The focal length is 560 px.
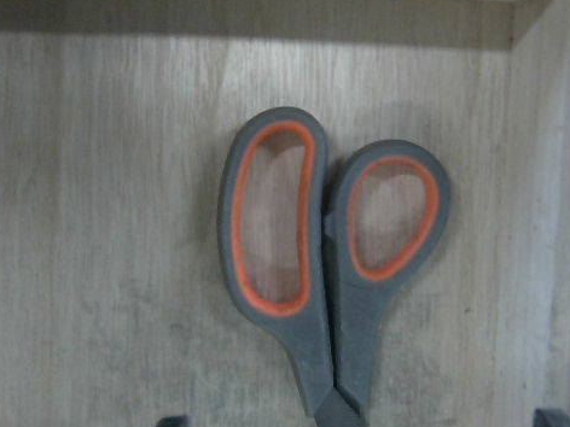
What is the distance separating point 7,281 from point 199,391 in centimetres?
7.4

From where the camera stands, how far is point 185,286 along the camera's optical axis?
0.639 ft

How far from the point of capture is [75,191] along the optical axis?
0.627 feet

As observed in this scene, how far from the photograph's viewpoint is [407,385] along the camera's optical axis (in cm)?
20.0

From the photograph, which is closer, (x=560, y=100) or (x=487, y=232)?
(x=560, y=100)

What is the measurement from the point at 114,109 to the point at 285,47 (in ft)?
0.198

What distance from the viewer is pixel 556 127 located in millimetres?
170

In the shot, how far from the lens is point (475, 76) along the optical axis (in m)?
0.195

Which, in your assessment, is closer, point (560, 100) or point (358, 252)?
point (560, 100)

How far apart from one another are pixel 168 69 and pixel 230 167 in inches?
1.51

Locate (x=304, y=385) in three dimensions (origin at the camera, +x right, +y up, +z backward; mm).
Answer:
(7, -58, -189)

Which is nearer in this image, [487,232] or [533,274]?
[533,274]

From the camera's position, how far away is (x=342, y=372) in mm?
188

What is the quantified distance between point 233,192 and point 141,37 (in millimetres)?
58

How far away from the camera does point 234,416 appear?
19.8 cm

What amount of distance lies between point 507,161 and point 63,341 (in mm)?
167

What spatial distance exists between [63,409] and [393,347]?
0.117 meters

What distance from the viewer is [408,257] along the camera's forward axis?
7.60 inches

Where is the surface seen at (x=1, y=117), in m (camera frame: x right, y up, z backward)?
(-0.092, 0.031, -0.188)

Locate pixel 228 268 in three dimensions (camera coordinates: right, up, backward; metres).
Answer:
(-0.019, -0.018, -0.188)

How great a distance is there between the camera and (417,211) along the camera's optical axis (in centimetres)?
19.7
